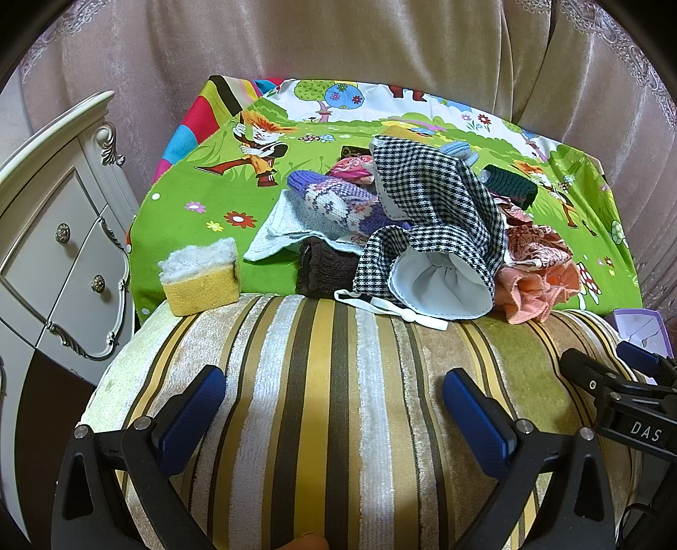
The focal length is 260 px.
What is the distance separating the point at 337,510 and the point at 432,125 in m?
0.698

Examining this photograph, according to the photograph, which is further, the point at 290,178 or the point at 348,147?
the point at 348,147

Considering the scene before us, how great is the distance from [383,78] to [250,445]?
0.745 metres

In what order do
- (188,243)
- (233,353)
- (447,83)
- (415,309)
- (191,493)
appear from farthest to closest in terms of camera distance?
(447,83) > (188,243) > (415,309) > (233,353) > (191,493)

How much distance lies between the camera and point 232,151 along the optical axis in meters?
0.340

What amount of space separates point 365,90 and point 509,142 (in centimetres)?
41.3

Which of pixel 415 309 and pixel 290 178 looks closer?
pixel 415 309

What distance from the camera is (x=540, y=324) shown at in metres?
0.149

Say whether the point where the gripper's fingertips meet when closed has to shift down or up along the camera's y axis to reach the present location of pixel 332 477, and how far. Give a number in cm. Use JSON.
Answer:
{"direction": "down", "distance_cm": 2.9}

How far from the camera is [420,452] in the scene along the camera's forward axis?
81mm

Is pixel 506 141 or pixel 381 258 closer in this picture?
pixel 381 258

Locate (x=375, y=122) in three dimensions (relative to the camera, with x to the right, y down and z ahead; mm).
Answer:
(90, -375, 484)

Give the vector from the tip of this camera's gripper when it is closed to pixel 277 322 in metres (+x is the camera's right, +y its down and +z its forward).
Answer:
(-0.030, -0.019, 0.007)

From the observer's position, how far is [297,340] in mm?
126

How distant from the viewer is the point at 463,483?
0.222 ft

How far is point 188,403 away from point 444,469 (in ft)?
0.312

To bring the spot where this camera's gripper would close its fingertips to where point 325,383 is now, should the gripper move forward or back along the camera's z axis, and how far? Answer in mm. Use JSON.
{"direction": "back", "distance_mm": 25}

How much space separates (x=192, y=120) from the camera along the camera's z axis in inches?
10.64

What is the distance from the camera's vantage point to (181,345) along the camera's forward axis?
0.124 meters

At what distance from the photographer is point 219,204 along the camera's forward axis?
0.258 meters

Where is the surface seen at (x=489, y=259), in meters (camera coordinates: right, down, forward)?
(0.091, -0.019, 0.134)

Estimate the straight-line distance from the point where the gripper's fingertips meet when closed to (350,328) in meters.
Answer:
0.018

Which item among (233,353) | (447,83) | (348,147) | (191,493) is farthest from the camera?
(447,83)

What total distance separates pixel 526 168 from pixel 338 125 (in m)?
0.446

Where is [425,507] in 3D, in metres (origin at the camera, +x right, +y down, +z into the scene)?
(0.031, 0.074, 0.063)

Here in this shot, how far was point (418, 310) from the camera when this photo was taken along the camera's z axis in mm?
144

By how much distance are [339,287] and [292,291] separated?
44mm
